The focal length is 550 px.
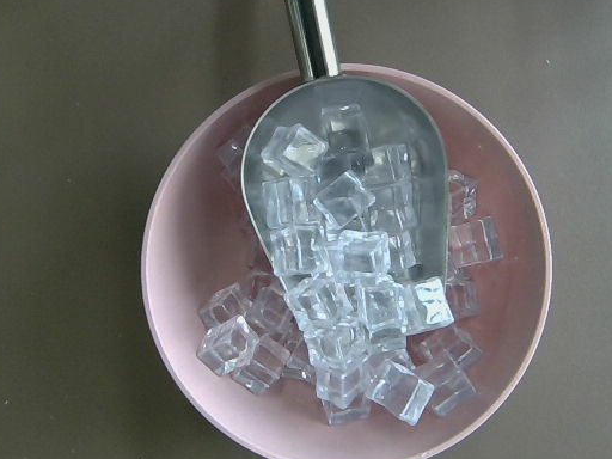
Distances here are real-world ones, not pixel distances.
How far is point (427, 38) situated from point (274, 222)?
0.589 ft

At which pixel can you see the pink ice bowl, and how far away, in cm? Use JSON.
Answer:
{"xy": [183, 282], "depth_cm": 30.3}

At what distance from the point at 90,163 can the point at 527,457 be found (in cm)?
34.6

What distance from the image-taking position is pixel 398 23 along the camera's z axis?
36.2 cm

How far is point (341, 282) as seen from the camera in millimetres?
269

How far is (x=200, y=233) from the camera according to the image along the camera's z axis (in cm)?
31.8

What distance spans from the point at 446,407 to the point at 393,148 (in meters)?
0.14

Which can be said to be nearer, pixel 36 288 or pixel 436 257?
pixel 436 257

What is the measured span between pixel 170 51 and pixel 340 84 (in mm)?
163

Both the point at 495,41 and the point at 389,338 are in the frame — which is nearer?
the point at 389,338

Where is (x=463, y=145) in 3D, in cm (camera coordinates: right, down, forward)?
(8.4, -4.5, 29.3)

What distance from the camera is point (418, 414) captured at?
27.1 centimetres

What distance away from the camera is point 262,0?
14.31 inches

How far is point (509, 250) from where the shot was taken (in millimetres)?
298

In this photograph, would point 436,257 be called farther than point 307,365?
No

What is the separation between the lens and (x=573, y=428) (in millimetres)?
361

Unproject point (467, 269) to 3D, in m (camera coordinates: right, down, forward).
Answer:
(0.095, 0.023, 0.323)

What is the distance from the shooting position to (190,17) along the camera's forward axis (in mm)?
364
